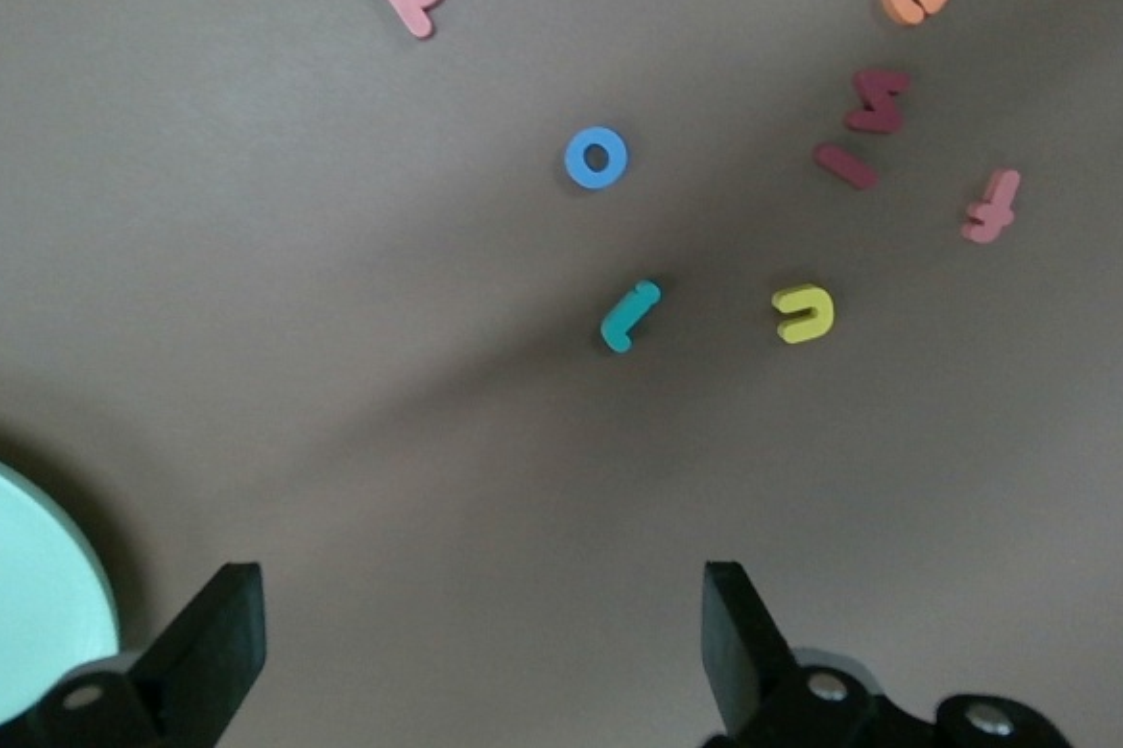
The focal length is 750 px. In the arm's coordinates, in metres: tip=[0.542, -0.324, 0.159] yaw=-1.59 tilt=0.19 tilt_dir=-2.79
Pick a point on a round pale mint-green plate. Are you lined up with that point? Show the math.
Round pale mint-green plate: at (12, 595)
Going straight down, the gripper lands at: (480, 339)
Error right in the image ≈ -0.211 m
Error up in the image ≈ -0.106 m
Image right, in the arm's axes = (cos(yaw), sin(yaw)) = (cos(-1.59), sin(-1.59)) = (-0.019, -1.000)
Image up, in the arm's axes = (-sin(yaw), cos(yaw)) = (1.000, -0.019)
Move = error right * image right + error up * image up = -0.211 * (-0.019, -1.000) + (-0.106) * (1.000, -0.019) = (-0.102, 0.213) m
Goal = tip + move = (0.542, -0.324) + (-0.102, 0.213) = (0.440, -0.111) m
Distance to move = sqrt((-0.102)^2 + 0.213^2) = 0.236 m
Lined up (within 0.02 m)? 0.236 >= 0.02, so no
